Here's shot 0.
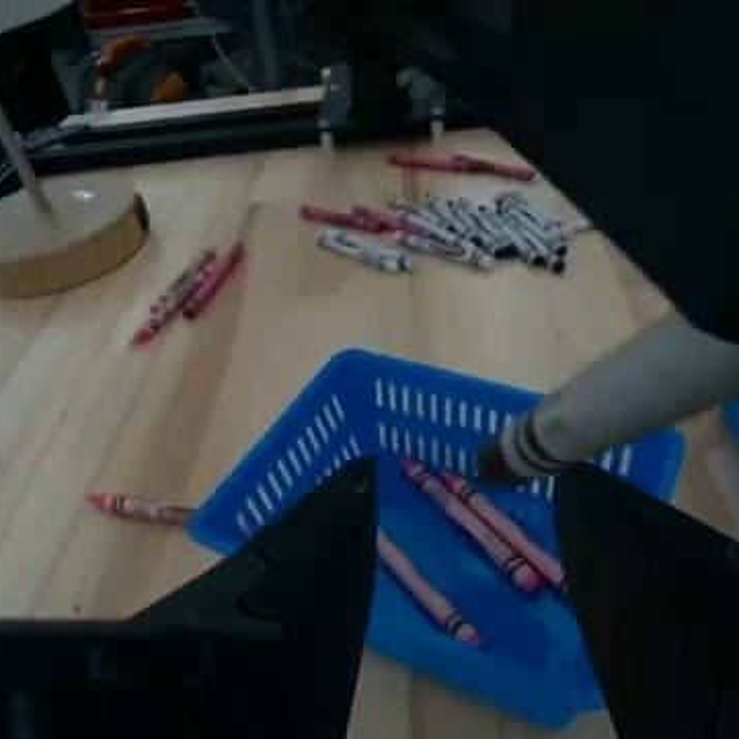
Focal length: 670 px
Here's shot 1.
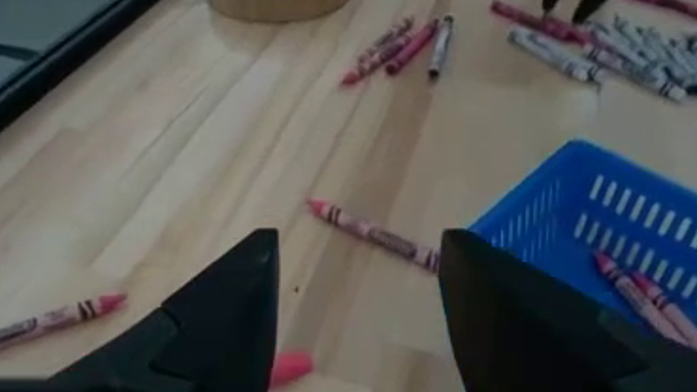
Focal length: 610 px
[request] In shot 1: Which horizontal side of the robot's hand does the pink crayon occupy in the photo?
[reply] left
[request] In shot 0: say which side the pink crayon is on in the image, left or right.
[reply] right
